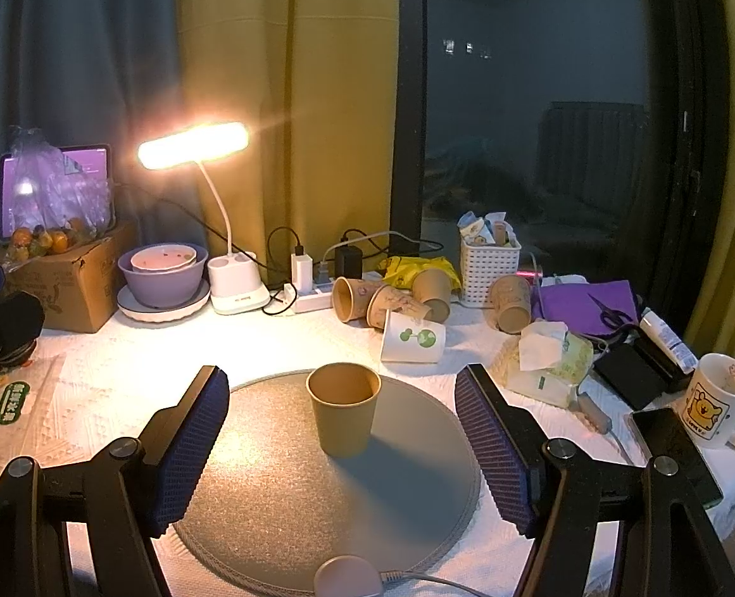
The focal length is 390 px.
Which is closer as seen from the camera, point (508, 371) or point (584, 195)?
point (508, 371)

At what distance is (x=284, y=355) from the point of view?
0.548m

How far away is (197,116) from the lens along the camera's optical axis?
0.547m

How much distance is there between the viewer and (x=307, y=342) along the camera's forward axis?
586mm

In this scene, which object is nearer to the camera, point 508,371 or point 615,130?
point 508,371

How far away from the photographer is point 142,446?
0.241 ft

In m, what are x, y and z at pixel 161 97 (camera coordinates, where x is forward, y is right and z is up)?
(0.530, -0.347, 0.338)

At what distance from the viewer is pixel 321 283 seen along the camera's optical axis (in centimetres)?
70.9

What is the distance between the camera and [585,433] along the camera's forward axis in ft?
1.276

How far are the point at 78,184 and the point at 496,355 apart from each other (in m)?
0.765

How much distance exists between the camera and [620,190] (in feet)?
3.063

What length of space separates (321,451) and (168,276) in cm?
38.7

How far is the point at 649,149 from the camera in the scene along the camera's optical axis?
89.7 cm

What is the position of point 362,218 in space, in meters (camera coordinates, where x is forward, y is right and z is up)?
(0.706, -0.009, 0.147)

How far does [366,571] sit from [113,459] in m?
0.259

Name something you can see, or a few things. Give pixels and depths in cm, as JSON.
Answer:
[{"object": "desk lamp", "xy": [192, 144], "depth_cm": 46.1}, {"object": "round grey mat", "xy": [284, 497], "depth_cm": 32.2}, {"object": "brown paper cup", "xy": [342, 409], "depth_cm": 33.6}, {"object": "table", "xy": [107, 377], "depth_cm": 44.3}]

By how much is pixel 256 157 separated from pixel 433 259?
0.376 meters

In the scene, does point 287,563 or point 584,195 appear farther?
point 584,195
